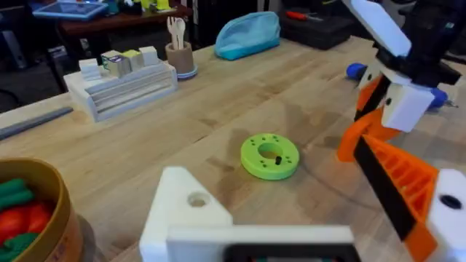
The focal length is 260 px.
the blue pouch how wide 9.7cm
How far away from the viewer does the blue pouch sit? 72.4cm
